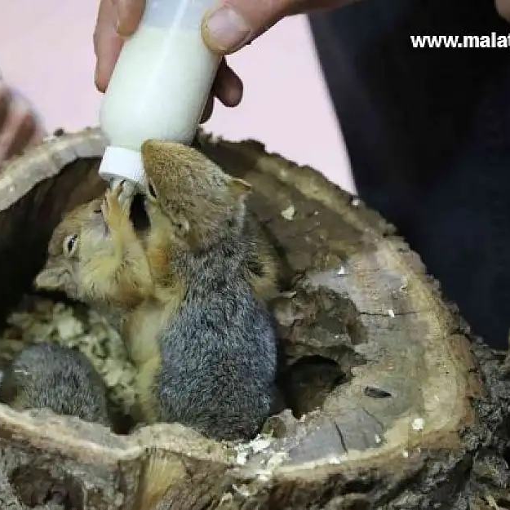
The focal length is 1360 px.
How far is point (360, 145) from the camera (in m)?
0.740
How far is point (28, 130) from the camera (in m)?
0.664
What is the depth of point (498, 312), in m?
0.692
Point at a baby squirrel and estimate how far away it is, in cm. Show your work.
Pixel: (179, 294)
Endpoints: (144, 144), (236, 437)
Size in pixels = √((236 − 144)² + (437 − 144)²) = 307 px
Actual size ≈ 12.4 cm
Distance from the camera = focal length × actual size ÷ size in pixels = 1360 × 12.4 ÷ 307 = 54.9 cm
